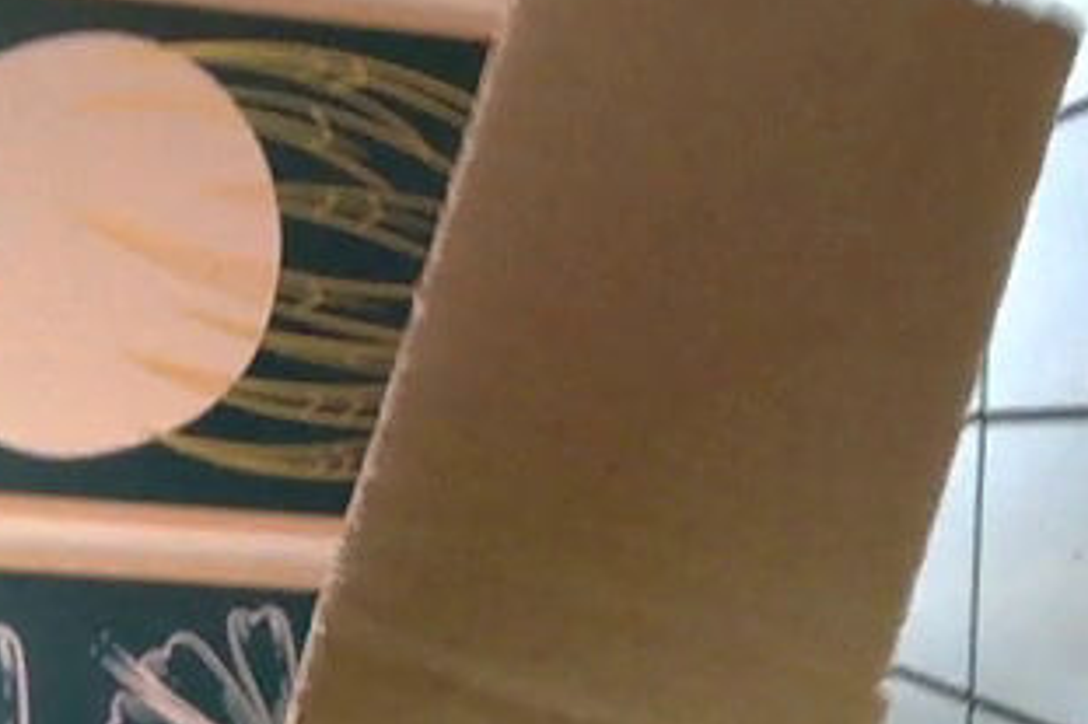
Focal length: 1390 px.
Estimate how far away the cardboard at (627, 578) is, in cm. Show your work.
Real span ≈ 4.0 cm
Edge pixels: (358, 501), (886, 652)
Apparent span = √((886 − 358)² + (652 − 501)²) = 549 px
Depth = focal length × real span ÷ apparent span = 1390 × 4.0 ÷ 549 = 10.1 cm
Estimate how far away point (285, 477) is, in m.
0.841
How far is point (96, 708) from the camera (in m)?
0.814
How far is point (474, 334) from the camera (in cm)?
10.2
